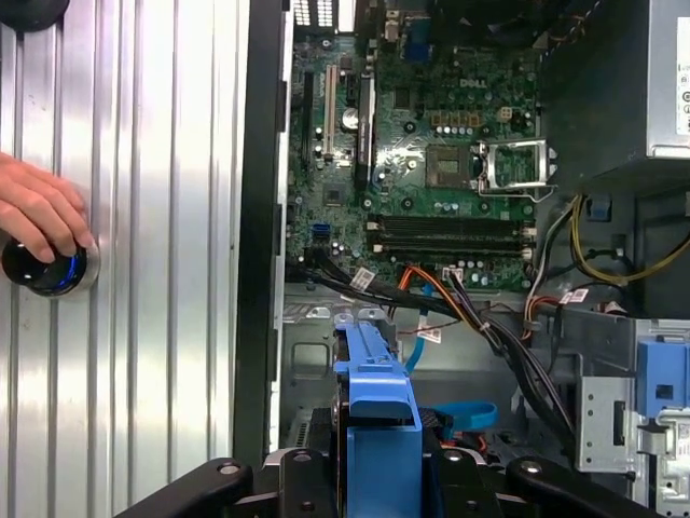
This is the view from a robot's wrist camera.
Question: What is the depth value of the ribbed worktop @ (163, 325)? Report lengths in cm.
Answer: 42.7cm

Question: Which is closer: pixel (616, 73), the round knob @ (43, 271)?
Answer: pixel (616, 73)

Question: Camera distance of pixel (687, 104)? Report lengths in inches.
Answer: 10.9in

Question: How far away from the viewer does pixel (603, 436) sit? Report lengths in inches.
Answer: 10.5in

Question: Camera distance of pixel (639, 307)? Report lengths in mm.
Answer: 408mm

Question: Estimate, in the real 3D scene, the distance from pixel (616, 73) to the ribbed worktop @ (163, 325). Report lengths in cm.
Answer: 44.4cm

